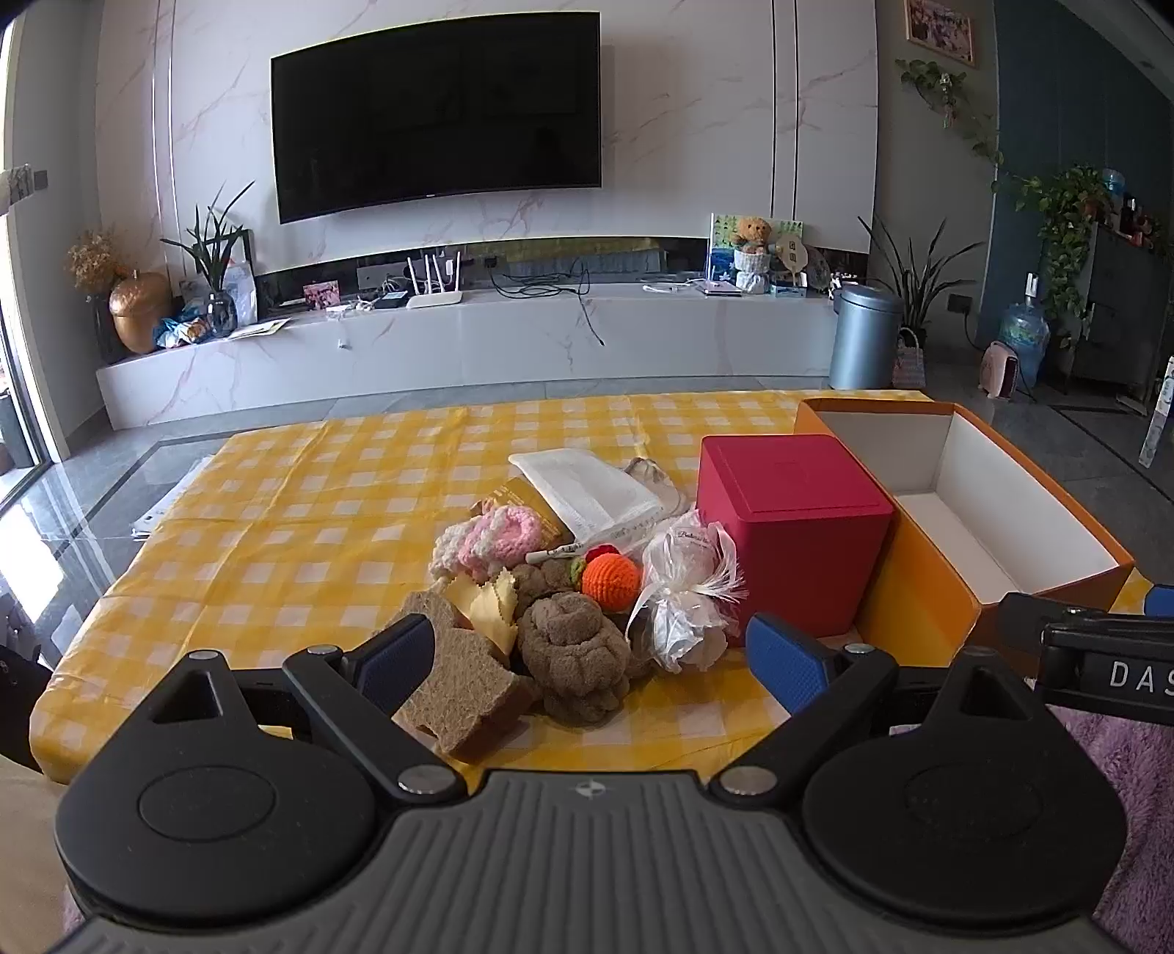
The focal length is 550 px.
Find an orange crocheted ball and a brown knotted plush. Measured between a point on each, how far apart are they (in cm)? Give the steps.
Orange crocheted ball: at (610, 580), depth ≈ 38.0 cm
Brown knotted plush: at (577, 657), depth ≈ 32.9 cm
Difference across the image ≈ 4.6 cm
Depth difference = 38.0 - 32.9 = 5.1 cm
Straight-line distance = √(difference across the image² + depth difference²) = √(4.6² + 5.1²) = 6.9 cm
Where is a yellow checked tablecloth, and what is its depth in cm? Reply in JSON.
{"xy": [309, 514], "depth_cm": 54.3}
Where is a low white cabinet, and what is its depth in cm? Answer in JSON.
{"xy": [478, 331], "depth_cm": 181.1}
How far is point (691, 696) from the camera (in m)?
0.354
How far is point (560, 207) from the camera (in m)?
1.832
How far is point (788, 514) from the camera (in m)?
0.336
